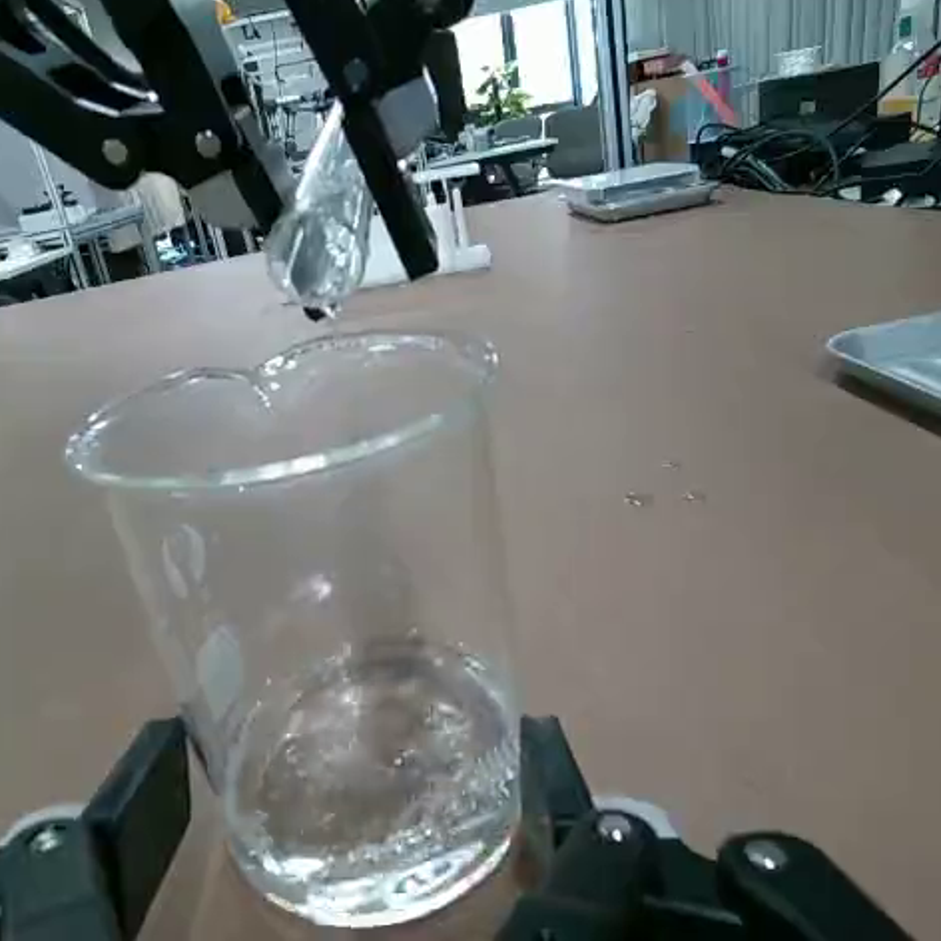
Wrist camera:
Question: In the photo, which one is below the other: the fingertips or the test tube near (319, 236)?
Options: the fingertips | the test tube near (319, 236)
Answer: the fingertips

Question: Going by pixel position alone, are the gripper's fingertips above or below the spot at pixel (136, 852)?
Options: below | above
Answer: above

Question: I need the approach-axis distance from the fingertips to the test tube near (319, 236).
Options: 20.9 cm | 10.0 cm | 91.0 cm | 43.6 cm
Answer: 10.0 cm

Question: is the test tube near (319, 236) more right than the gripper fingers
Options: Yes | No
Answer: No

